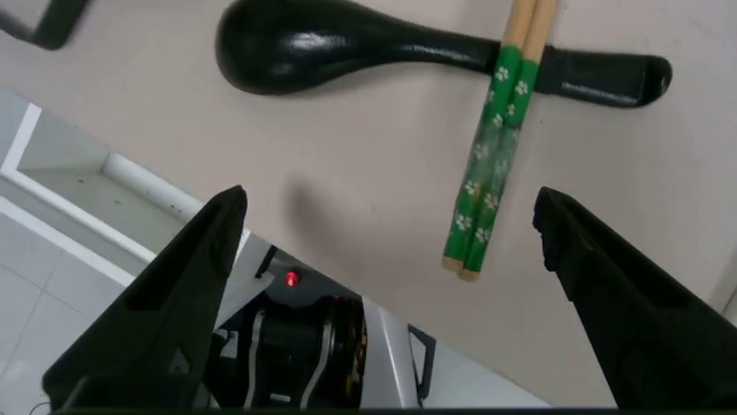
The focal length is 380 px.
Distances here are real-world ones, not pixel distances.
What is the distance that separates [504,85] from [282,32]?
0.275 ft

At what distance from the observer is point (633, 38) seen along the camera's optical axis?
159mm

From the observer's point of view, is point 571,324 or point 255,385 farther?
point 255,385

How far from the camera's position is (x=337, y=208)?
172mm

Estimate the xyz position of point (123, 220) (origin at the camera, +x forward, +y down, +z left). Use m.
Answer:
(0.524, 0.017, 0.335)

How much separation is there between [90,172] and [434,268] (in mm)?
642

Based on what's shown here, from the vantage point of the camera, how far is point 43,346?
116.3 centimetres

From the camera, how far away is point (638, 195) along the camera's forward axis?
16.3 centimetres

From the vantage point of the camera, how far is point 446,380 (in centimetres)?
91.0

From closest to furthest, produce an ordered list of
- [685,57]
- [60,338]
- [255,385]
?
[685,57]
[255,385]
[60,338]

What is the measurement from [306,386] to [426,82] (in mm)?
769

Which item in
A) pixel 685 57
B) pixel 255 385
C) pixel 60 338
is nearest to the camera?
pixel 685 57

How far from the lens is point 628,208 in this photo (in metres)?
0.164

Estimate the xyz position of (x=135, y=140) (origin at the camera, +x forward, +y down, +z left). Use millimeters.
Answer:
(176, -32, 107)

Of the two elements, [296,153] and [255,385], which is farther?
[255,385]

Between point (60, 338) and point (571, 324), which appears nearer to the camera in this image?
point (571, 324)

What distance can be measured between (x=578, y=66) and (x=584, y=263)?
9.0 cm

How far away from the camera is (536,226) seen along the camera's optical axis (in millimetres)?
126

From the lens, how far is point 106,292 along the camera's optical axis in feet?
3.599

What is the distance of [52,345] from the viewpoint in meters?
1.158

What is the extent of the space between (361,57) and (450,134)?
2.07 inches

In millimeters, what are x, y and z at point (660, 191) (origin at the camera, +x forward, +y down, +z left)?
(163, -7, -130)

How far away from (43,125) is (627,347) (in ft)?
2.117
